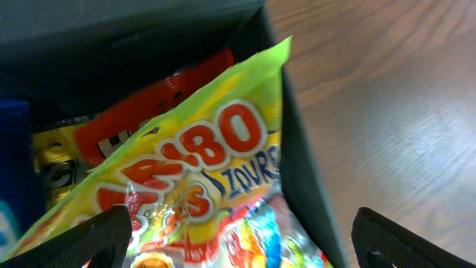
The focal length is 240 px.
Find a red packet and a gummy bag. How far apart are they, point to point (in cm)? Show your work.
Red packet: pixel (101, 136), depth ≈ 12.5 cm
Gummy bag: pixel (190, 171), depth ≈ 11.1 cm
Offset across the image ≈ 5.2 cm
Depth offset = 12.5 − 11.1 = 1.4 cm
Total distance = √(offset across the image² + depth offset²) = √(5.2² + 1.4²) = 5.4 cm
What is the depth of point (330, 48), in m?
0.233
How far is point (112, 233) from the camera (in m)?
0.087
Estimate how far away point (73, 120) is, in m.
0.146
